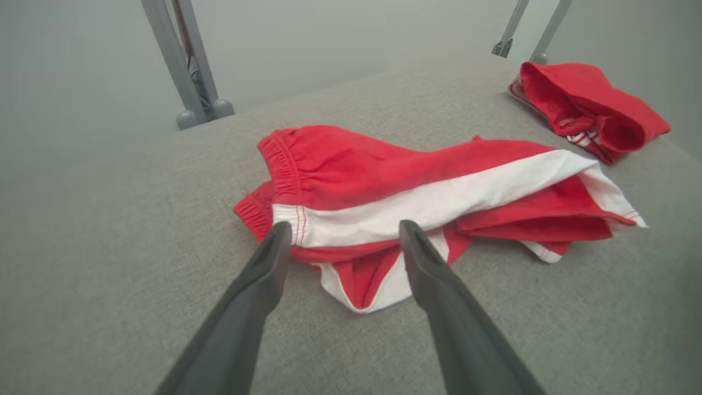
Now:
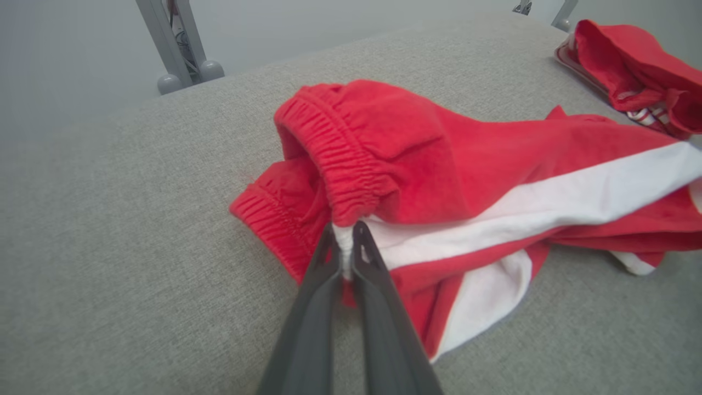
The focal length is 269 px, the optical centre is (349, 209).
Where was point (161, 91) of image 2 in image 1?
[179, 125]
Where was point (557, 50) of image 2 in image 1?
[510, 86]
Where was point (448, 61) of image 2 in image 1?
[414, 99]
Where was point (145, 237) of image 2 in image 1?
[170, 233]
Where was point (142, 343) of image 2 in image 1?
[166, 302]
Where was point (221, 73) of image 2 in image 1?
[231, 110]
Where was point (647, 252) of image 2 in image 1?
[551, 241]
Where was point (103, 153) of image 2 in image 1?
[139, 174]
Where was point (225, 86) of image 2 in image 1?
[233, 123]
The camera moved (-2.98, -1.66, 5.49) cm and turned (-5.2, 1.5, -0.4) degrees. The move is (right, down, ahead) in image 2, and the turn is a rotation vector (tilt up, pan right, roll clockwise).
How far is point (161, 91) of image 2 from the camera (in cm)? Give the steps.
Match in image 1: (179, 125)
Lens distortion: small
Without the rotation = (179, 125) rotated by (5.2, -1.5, 0.4) degrees = (164, 94)
Shift in x = 164 - 161 = 3 px, too small to triangulate
Depth by eye ≈ 46.4 cm
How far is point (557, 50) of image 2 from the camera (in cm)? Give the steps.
Match in image 1: (510, 86)
Lens distortion: too large to triangulate
Depth by eye ≈ 31.2 cm
